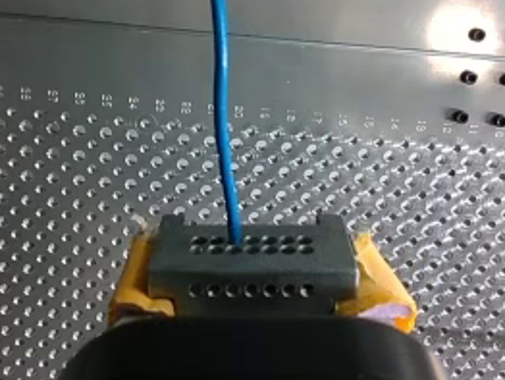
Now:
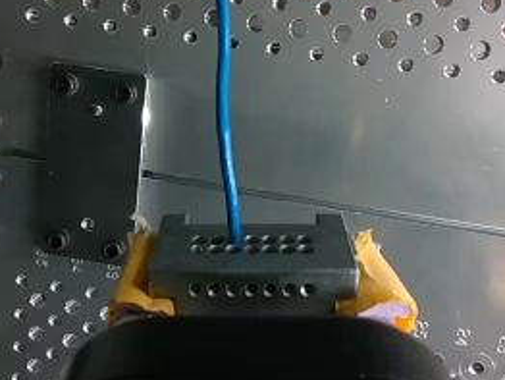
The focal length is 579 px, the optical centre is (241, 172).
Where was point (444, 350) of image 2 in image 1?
[123, 113]
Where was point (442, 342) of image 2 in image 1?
[120, 108]
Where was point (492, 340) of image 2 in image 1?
[151, 103]
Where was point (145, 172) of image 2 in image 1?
out of view
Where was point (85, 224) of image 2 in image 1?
out of view
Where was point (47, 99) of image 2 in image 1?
out of view
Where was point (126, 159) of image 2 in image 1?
out of view
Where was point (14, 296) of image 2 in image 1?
out of view
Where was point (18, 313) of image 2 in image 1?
out of view
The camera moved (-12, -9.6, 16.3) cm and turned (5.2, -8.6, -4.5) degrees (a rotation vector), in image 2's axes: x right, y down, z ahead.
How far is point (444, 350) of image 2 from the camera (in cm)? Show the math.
Match in image 1: (123, 113)
Lens distortion: small
Without the rotation = (123, 113) rotated by (-5.2, 8.6, 4.5) degrees = (215, 161)
Parallax in x = 215 - 444 = -229 px
Pixels from centre = 215 - 241 = -26 px
Depth = (focal length · move right - pixels from centre · move ahead) / parallax = (579 · (-12) - (-26) · 16.3) / (-229) = (-6948 - (-423.8)) / (-229) = -6524.2 / (-229) = 28.5 cm
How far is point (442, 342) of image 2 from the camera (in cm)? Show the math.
Match in image 1: (120, 108)
Lens distortion: small
Without the rotation = (120, 108) rotated by (-5.2, 8.6, 4.5) degrees = (212, 156)
Parallax in x = 212 - 442 = -230 px
Pixels from centre = 212 - 241 = -29 px
Depth = (focal length · move right - pixels from centre · move ahead) / parallax = (579 · (-12) - (-29) · 16.3) / (-230) = (-6948 - (-472.7)) / (-230) = -6475.3 / (-230) = 28.2 cm
